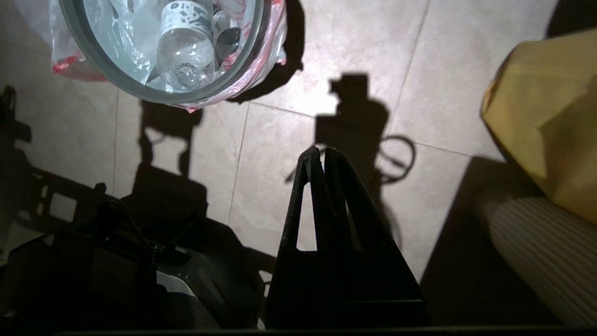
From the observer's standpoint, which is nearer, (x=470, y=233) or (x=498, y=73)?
(x=498, y=73)

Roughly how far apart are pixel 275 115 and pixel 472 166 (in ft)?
1.41

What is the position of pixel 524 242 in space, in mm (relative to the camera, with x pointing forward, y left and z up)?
(465, -353, -118)

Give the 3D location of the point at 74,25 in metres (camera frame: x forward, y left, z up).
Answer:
(0.366, 0.279, 0.176)

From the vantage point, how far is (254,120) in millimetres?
657

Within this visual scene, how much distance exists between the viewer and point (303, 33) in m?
0.59

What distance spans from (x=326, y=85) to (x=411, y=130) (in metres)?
0.20

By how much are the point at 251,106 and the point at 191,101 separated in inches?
10.65

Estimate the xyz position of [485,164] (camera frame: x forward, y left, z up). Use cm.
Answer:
(61.7, -38.6, 0.6)

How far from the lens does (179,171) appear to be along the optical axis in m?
0.71

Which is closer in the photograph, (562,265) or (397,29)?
(562,265)

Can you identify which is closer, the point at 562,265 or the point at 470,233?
the point at 562,265

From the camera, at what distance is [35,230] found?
0.82m

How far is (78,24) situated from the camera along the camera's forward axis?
369 mm

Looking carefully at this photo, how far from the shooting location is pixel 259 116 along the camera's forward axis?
0.65m

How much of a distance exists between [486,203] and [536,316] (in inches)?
14.27

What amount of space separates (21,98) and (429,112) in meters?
0.94

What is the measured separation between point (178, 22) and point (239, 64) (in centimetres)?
8.1

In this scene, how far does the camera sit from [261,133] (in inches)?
26.08

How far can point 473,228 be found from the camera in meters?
0.66

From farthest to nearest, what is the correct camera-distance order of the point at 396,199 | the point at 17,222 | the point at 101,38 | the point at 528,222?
the point at 17,222 > the point at 396,199 > the point at 528,222 > the point at 101,38

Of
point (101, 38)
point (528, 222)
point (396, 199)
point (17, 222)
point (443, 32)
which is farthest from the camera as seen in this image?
point (17, 222)

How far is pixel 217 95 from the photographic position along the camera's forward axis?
1.277 feet
